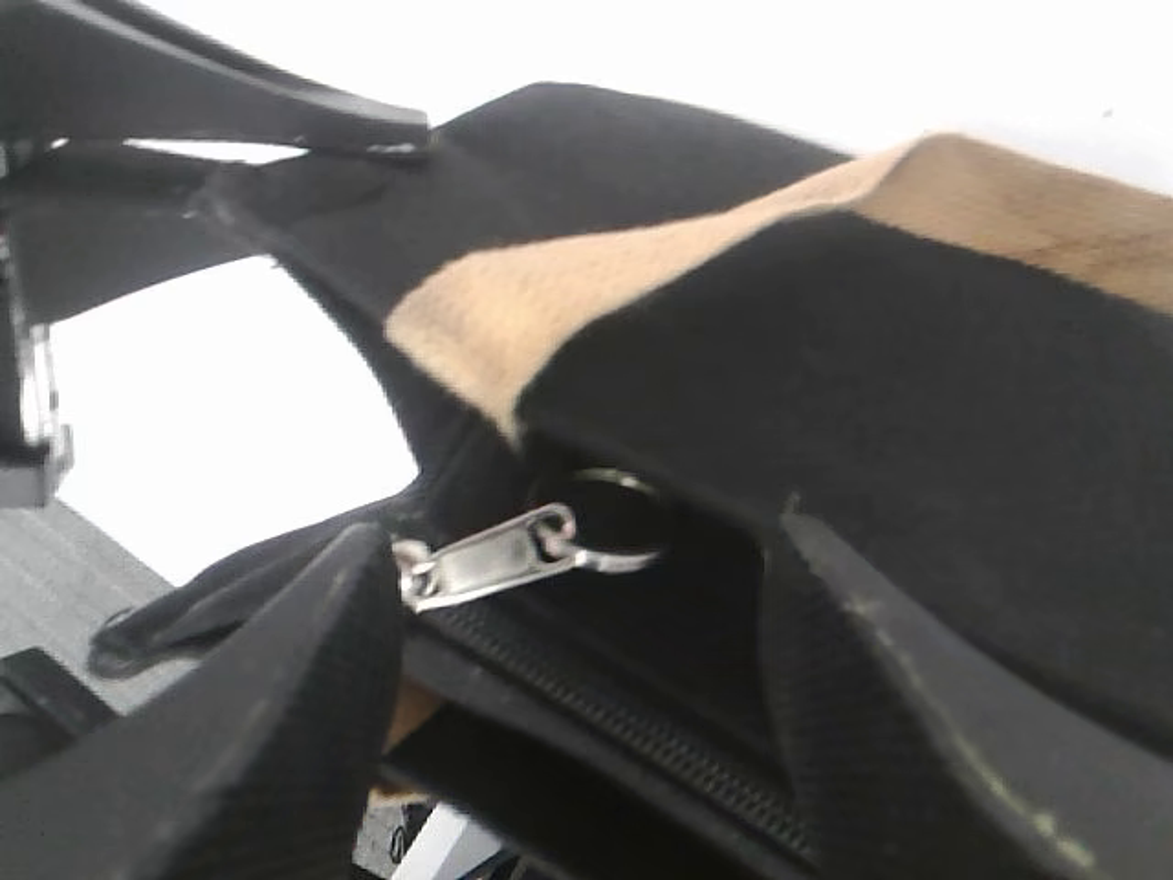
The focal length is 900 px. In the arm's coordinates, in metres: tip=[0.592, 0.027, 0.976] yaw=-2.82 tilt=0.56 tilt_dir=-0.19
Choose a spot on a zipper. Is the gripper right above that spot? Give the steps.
Zipper: at (625, 708)
Spot straight below the gripper: (643, 551)
Error right in the image ≈ 0.002 m
Error up in the image ≈ -0.021 m
Image right, in the arm's axes = (cos(yaw), sin(yaw)) = (cos(-2.82), sin(-2.82)) = (-0.949, -0.316)
Image up, in the arm's axes = (-sin(yaw), cos(yaw)) = (0.316, -0.949)
Move = error right × image right + error up × image up = 0.002 × (-0.949, -0.316) + (-0.021) × (0.316, -0.949) = (-0.009, 0.019) m
Goal = tip + move = (0.592, 0.027) + (-0.009, 0.019) = (0.583, 0.046) m
Distance to move = √((-0.009)² + 0.019²) = 0.021 m
Lined up (within 0.02 m)? 0.021 ≥ 0.02, so no
